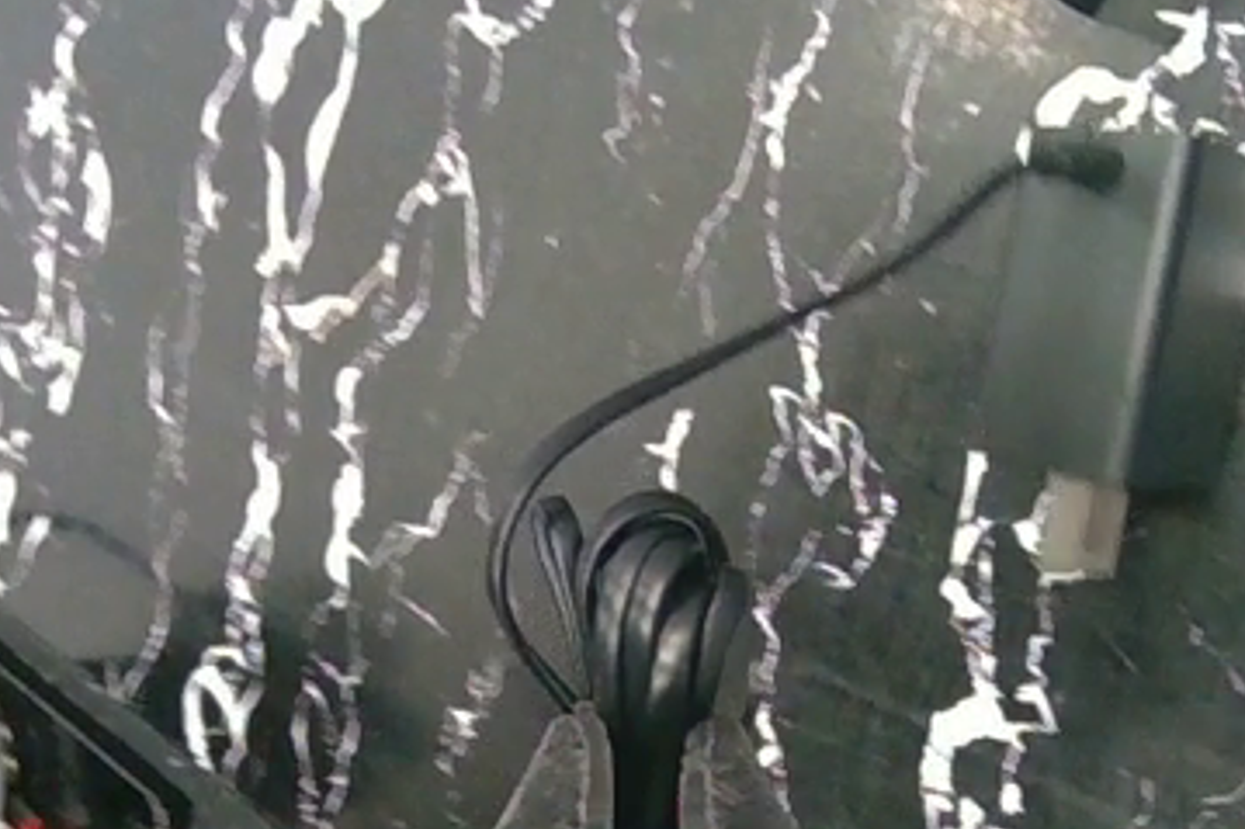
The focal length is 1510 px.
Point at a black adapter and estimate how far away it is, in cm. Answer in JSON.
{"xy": [1132, 254], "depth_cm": 23.4}
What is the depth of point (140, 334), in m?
0.418
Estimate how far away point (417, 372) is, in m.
0.344
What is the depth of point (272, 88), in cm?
37.4
